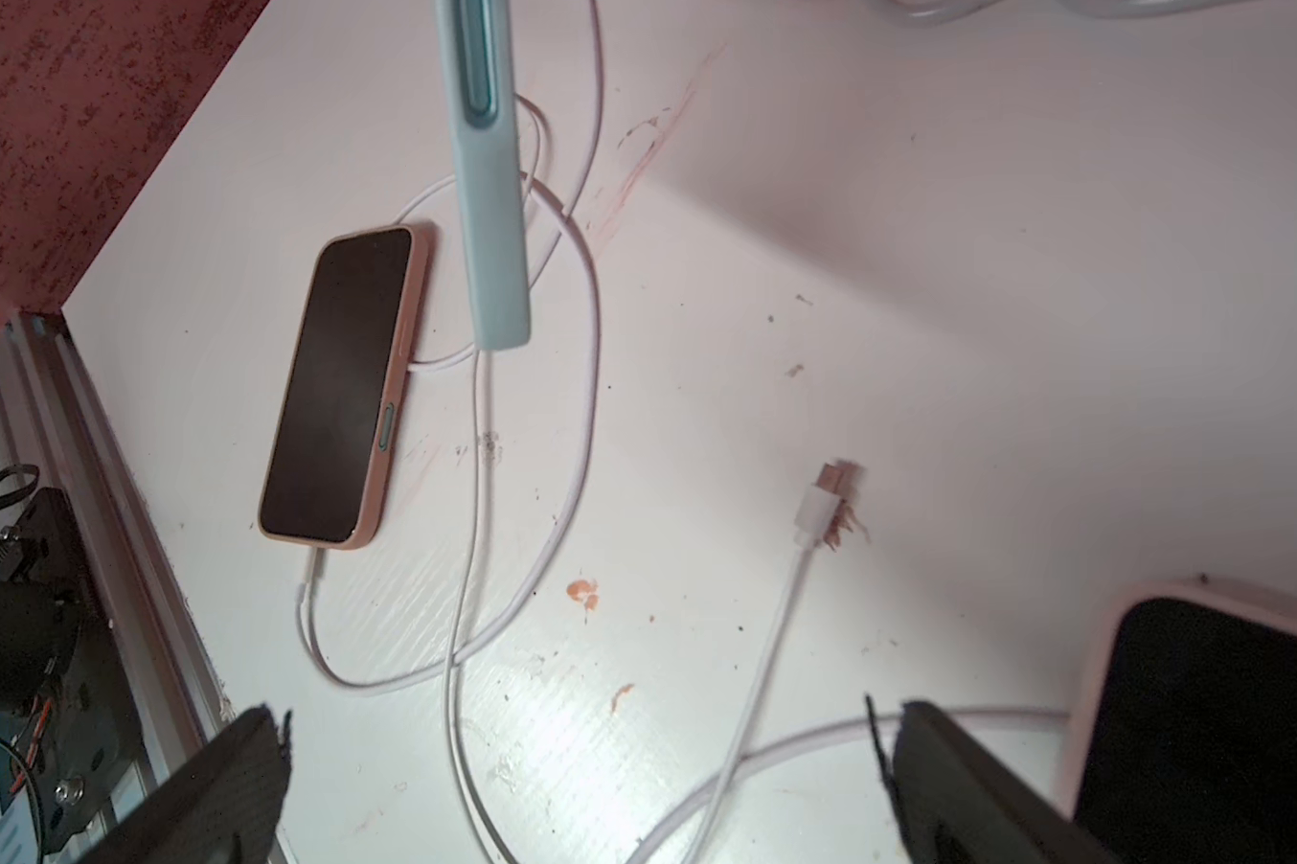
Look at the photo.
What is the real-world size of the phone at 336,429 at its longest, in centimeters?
My estimate is 14.8cm.
